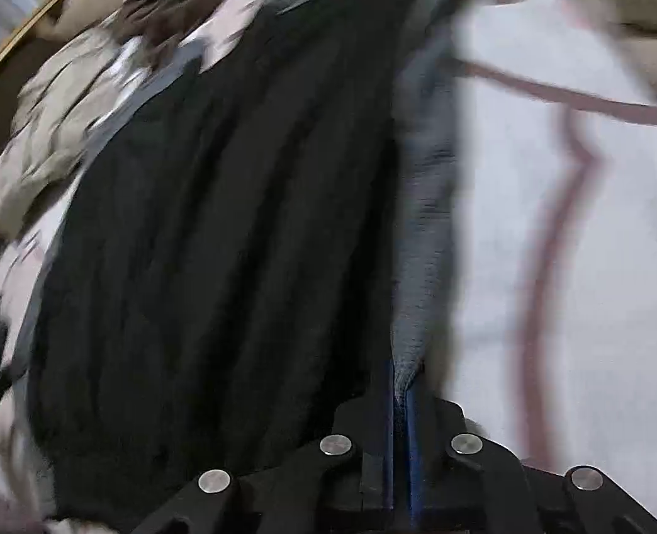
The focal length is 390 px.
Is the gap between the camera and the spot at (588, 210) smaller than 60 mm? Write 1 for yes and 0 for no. 0
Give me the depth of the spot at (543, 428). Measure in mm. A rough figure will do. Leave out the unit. 88
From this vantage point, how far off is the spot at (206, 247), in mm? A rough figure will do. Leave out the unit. 177
